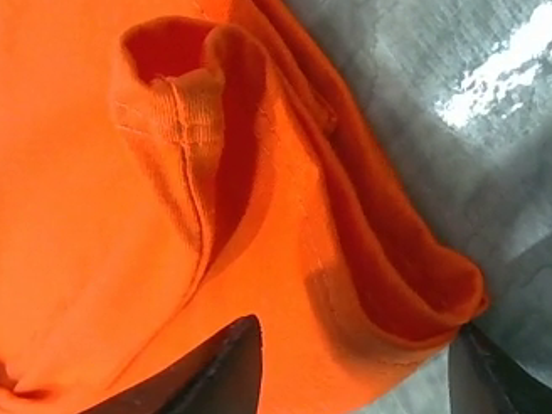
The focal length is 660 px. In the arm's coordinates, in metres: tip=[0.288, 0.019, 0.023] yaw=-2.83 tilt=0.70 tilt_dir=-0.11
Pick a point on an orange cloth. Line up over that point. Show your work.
Orange cloth: at (148, 167)
Spot straight below the gripper: (353, 334)
Gap right in the picture ≈ -0.030 m
Gap up in the picture ≈ 0.042 m
Picture right, in the arm's axes = (cos(yaw), sin(yaw)) = (cos(-2.83), sin(-2.83)) = (-0.952, -0.307)
Picture up, in the arm's axes = (-sin(yaw), cos(yaw)) = (0.307, -0.952)
Move = gap right × picture right + gap up × picture up = -0.030 × (-0.952, -0.307) + 0.042 × (0.307, -0.952) = (0.041, -0.031) m
New position = tip + move = (0.288, 0.019) + (0.041, -0.031) = (0.329, -0.012) m
Length of the move = √(0.041² + (-0.031)²) = 0.051 m
Lined up to begin with (within 0.02 m)? 0.051 ≥ 0.02, so no
